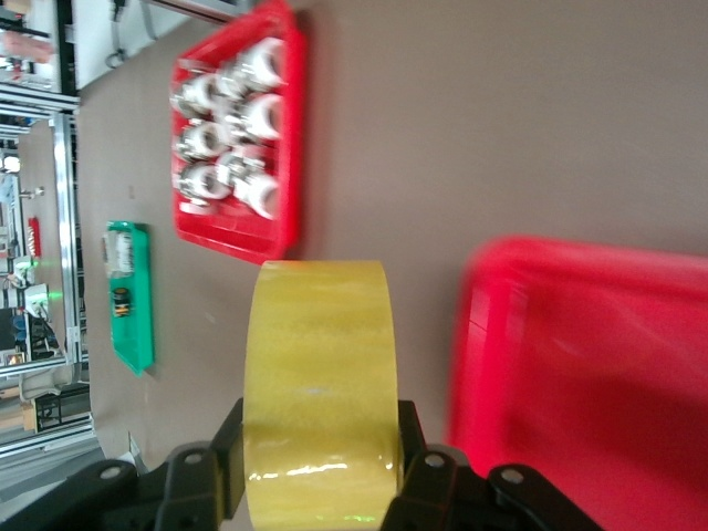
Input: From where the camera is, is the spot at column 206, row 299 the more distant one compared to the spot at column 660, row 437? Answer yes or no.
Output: Yes.
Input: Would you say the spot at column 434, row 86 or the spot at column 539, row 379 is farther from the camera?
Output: The spot at column 434, row 86.
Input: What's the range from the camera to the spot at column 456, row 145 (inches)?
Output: 11.8 inches.
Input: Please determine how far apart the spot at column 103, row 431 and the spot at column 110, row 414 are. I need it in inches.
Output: 7.7 inches.
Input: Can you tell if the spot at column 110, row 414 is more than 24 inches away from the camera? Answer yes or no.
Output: Yes.
